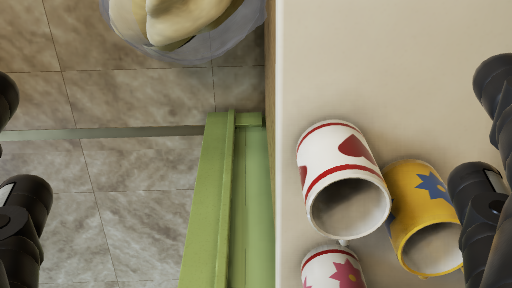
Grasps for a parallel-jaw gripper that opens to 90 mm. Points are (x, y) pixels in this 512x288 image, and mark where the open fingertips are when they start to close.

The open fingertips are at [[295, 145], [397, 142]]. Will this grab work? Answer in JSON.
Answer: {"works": false, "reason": "slips"}

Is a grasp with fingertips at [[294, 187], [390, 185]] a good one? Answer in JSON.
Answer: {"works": true}

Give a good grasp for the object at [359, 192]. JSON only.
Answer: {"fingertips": [[294, 200], [391, 172]]}

